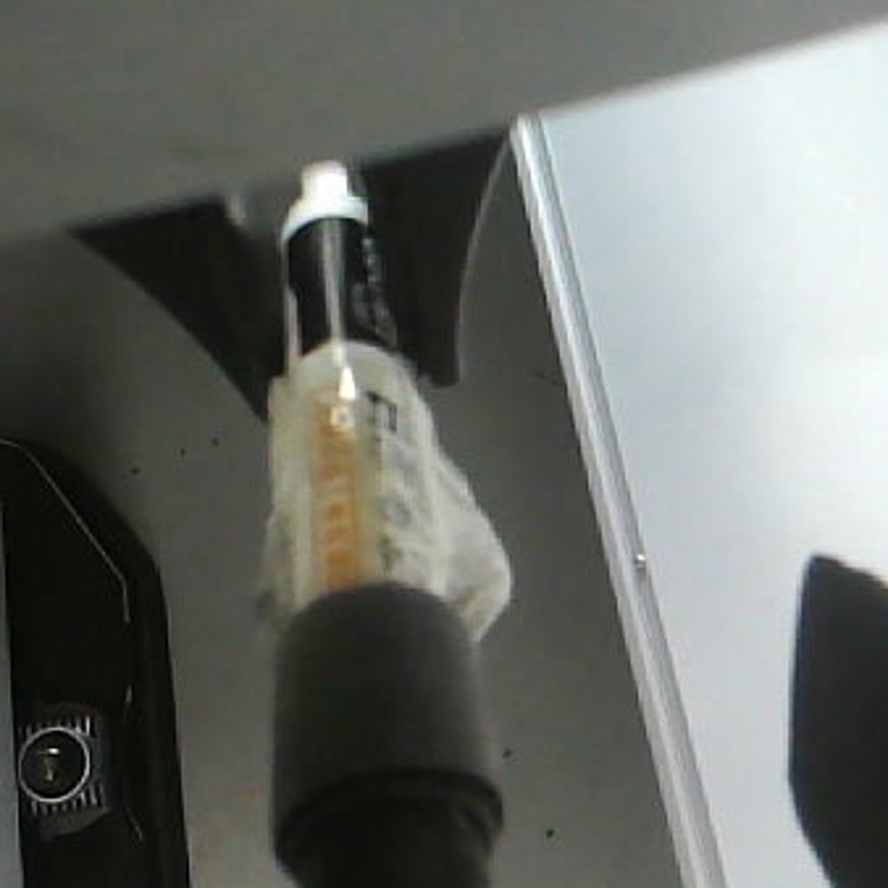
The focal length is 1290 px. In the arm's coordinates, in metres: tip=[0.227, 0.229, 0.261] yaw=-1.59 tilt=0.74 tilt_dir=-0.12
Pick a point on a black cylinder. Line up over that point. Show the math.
Black cylinder: at (382, 765)
Spot straight below the gripper: (401, 711)
Gap right in the image ~ -0.003 m
Gap up in the image ~ -0.005 m
Image right, in the arm's axes = (cos(yaw), sin(yaw)) = (cos(-1.59), sin(-1.59)) = (-0.019, -1.000)
Image up, in the arm's axes = (-sin(yaw), cos(yaw)) = (1.000, -0.019)
Move = gap right * image right + gap up * image up = -0.003 * (-0.019, -1.000) + (-0.005) * (1.000, -0.019) = (-0.005, 0.003) m
Target = tip + move = (0.227, 0.229) + (-0.005, 0.003) = (0.222, 0.232) m
Distance to move = sqrt((-0.005)**2 + 0.003**2) = 0.006 m
Lined up to begin with (within 0.02 m)? 0.006 < 0.02, so yes
